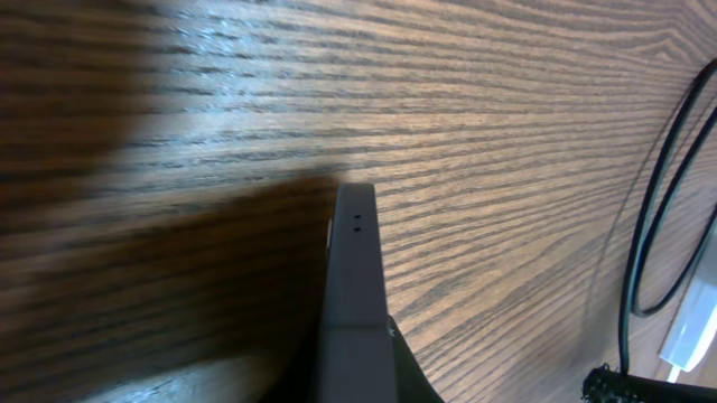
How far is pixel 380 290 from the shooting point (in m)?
0.062

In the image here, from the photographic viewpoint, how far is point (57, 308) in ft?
0.206

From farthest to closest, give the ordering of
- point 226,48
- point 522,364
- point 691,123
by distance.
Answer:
point 691,123 → point 522,364 → point 226,48

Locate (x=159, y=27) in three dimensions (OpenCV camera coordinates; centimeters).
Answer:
(-3.2, -2.8, 5.8)

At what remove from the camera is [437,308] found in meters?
0.127

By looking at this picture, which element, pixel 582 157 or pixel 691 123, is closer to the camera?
pixel 582 157

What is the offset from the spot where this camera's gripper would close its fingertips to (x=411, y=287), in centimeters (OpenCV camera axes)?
(1.7, -0.7, 2.0)

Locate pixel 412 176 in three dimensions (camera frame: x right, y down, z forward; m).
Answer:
(0.014, -0.007, 0.100)

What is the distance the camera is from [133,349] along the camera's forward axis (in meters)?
0.073

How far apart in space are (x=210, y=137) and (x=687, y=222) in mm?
348

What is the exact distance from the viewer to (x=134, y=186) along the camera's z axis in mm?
64

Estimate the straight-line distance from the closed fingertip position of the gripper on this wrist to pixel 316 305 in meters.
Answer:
0.012

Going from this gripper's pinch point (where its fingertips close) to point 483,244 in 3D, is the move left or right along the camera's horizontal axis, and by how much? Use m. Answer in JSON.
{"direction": "right", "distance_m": 0.045}

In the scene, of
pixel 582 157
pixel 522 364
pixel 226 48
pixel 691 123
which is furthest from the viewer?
pixel 691 123

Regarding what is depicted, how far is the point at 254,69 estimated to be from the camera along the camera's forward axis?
0.068 metres

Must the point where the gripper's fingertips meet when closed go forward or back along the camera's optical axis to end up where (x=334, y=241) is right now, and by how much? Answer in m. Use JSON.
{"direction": "back", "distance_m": 0.023}

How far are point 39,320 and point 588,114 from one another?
174 millimetres

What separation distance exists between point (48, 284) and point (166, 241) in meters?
0.019

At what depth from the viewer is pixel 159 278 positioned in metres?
0.071

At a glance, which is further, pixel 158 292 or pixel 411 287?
pixel 411 287

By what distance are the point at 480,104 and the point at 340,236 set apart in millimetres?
62

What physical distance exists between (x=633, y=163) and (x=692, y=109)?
6.3 centimetres

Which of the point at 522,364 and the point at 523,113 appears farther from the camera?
the point at 522,364

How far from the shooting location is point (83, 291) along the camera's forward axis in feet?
0.211

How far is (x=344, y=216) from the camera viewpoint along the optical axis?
0.077 meters

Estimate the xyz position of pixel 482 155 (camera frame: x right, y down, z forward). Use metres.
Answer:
(0.038, -0.015, 0.114)

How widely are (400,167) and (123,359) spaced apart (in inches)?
2.96
